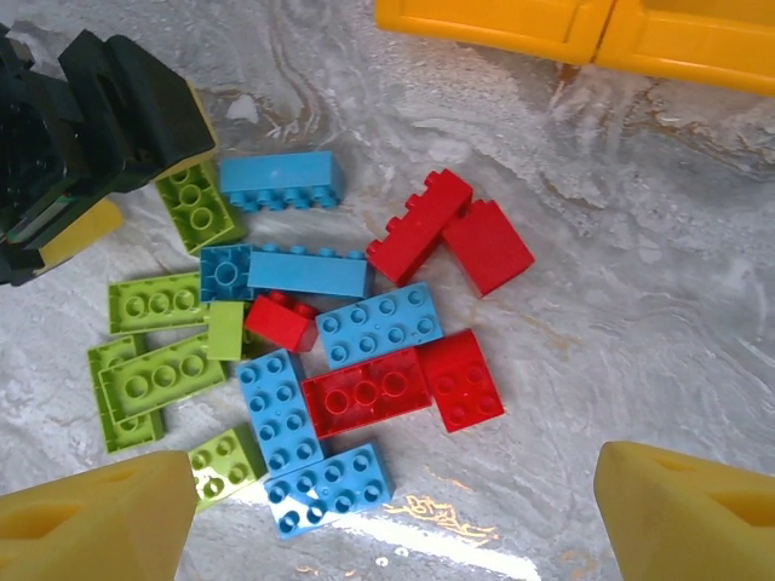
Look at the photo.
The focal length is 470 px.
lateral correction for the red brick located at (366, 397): Left
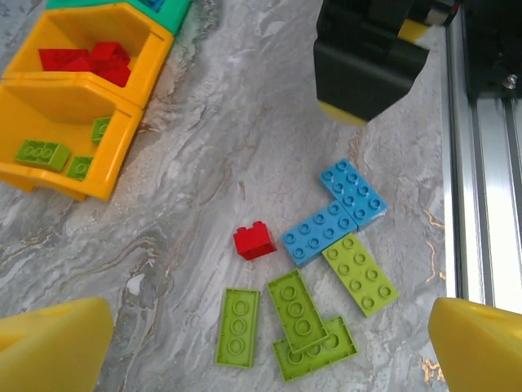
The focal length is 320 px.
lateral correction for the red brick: Left
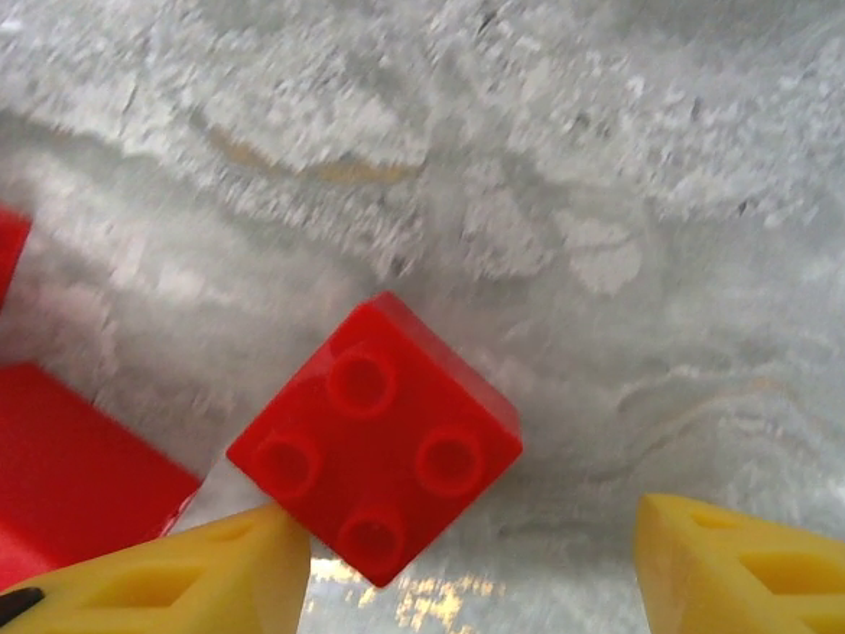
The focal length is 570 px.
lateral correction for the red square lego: Left
